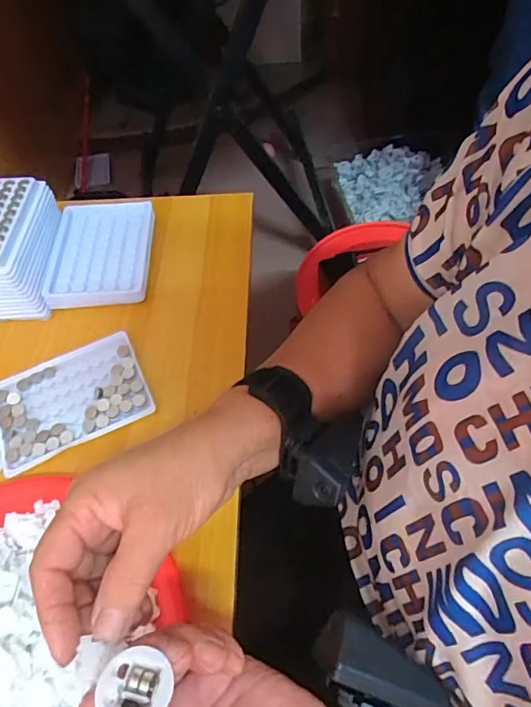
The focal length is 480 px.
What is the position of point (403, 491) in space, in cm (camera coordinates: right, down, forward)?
(7.8, 7.8, 27.4)

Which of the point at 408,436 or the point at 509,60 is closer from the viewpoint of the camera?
the point at 408,436

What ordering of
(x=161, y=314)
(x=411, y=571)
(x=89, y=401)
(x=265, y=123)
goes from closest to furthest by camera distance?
1. (x=411, y=571)
2. (x=89, y=401)
3. (x=161, y=314)
4. (x=265, y=123)

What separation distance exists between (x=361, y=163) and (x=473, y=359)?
1.040 m

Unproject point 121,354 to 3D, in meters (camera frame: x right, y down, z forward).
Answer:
(-0.133, 0.001, 0.449)

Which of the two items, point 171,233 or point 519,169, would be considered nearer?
point 519,169

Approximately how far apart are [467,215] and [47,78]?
1.296m

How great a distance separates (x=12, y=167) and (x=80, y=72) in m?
0.408

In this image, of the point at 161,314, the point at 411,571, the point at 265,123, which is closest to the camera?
the point at 411,571

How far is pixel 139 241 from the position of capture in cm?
50.9

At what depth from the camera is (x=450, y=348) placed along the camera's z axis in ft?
0.820

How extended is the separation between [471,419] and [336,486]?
0.297 ft

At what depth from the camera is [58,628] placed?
0.232 meters

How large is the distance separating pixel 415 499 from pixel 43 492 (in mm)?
276

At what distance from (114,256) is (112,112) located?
1.017 meters

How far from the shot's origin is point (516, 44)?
0.629m

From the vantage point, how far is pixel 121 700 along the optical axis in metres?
0.217

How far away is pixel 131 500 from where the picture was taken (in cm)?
24.9

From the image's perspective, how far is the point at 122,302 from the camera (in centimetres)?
48.3

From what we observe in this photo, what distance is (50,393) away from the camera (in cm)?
43.7

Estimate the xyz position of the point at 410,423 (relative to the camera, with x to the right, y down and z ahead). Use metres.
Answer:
(0.080, 0.038, 0.266)

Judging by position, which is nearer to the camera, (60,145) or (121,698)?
(121,698)

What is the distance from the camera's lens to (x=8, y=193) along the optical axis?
471mm
